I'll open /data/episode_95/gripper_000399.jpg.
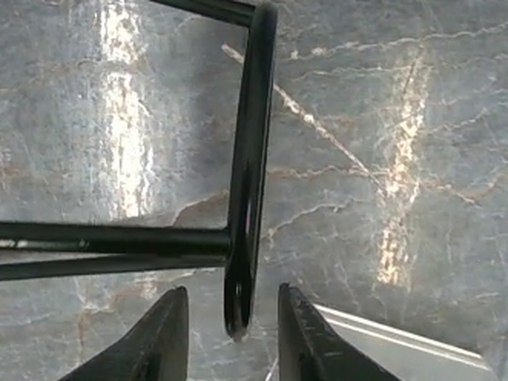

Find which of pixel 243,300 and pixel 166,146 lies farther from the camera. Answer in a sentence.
Pixel 166,146 is further away.
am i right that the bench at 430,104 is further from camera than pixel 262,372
no
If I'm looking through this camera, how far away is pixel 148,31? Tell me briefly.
Looks like 17.7 cm.
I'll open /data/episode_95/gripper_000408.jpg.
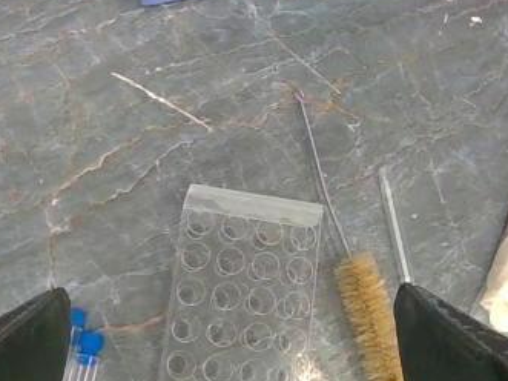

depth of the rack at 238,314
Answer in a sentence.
It's roughly 33.9 cm from the lens.
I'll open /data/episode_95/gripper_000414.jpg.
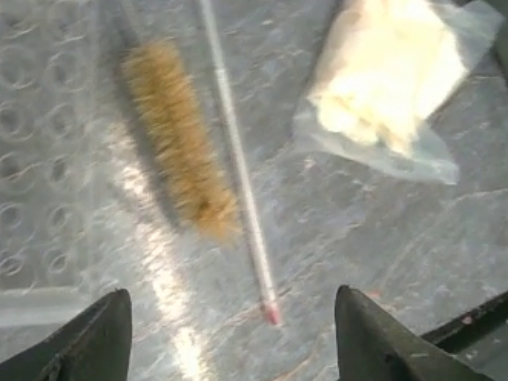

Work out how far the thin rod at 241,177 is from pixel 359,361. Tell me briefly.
Roughly 19.0 cm.
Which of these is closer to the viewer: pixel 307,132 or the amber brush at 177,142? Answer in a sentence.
That's the amber brush at 177,142.
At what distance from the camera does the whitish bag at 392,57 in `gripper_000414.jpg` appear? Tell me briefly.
Approximately 30.9 cm.
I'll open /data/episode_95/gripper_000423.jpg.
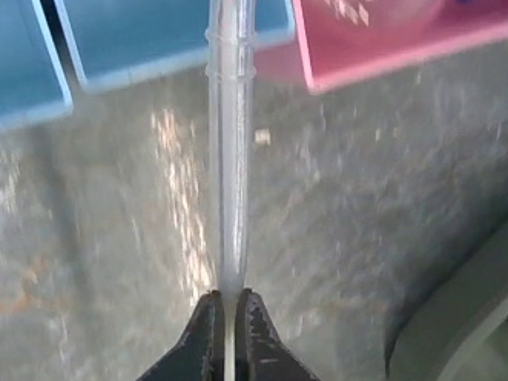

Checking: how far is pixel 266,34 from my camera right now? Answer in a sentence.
It's 20.2 cm away.
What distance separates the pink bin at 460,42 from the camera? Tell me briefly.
Looks like 23.0 cm.
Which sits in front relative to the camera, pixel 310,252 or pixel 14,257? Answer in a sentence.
Pixel 14,257 is in front.
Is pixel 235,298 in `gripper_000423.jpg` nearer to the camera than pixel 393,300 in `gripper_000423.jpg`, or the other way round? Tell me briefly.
Pixel 235,298 in `gripper_000423.jpg`, by the look of it.
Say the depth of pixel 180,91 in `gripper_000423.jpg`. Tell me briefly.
26.9 cm or so.
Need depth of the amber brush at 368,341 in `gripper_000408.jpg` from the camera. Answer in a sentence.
It's roughly 34.0 cm from the lens.
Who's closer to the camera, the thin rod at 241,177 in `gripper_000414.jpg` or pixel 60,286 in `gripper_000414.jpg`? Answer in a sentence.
Pixel 60,286 in `gripper_000414.jpg` is in front.
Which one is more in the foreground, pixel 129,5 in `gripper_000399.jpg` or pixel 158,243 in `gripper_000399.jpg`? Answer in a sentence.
Pixel 158,243 in `gripper_000399.jpg` is closer to the camera.
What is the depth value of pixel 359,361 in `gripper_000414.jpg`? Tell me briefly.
Around 11.4 cm.
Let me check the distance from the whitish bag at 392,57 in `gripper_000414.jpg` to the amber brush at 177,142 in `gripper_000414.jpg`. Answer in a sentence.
My estimate is 12.2 cm.
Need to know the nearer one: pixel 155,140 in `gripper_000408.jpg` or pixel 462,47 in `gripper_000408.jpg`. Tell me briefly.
Pixel 155,140 in `gripper_000408.jpg`, by the look of it.
